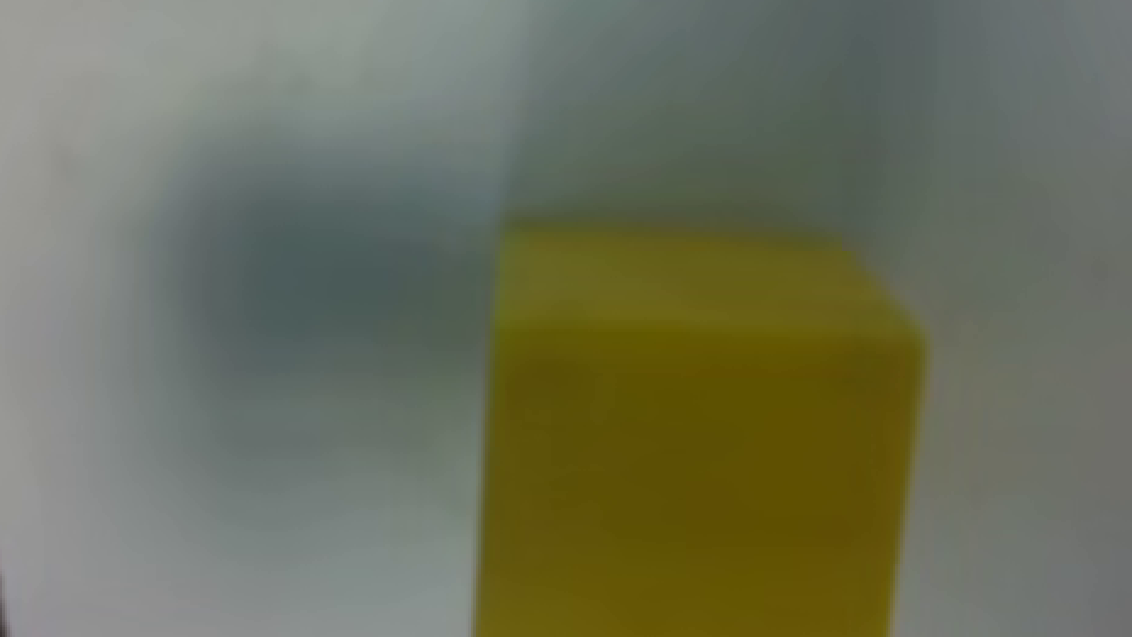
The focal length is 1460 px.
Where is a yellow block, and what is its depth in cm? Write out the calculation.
Location: (706, 396)
Edge pixels: (486, 461), (904, 489)
Span in the image = sqrt((904 - 486)^2 + (489 - 461)^2) = 419 px
True span ≈ 3.7 cm
Depth = focal length * true span / span in the image = 1460 * 3.7 / 419 = 12.9 cm
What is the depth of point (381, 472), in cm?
15.2
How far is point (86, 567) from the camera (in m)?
0.154
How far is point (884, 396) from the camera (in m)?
0.127
